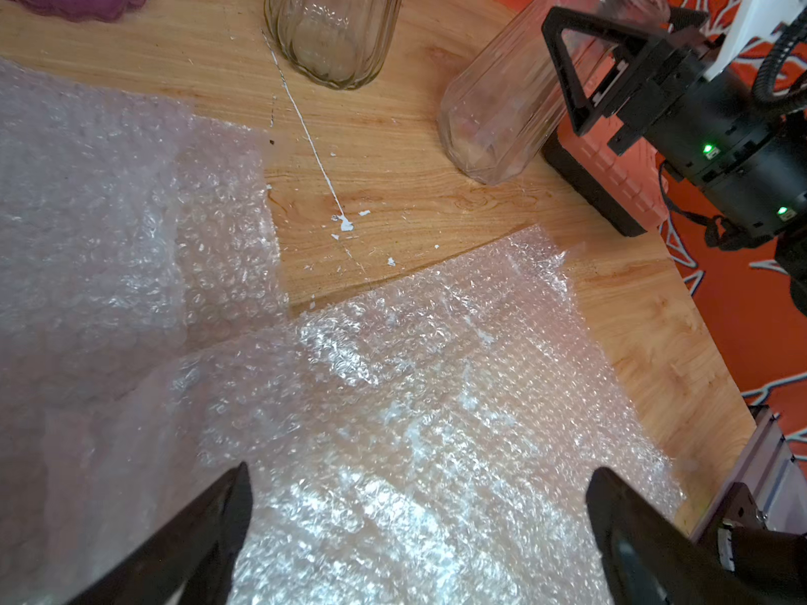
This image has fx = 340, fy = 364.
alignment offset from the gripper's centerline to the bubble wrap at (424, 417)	right 0.2 cm, down 8.8 cm
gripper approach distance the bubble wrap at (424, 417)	11.0 cm
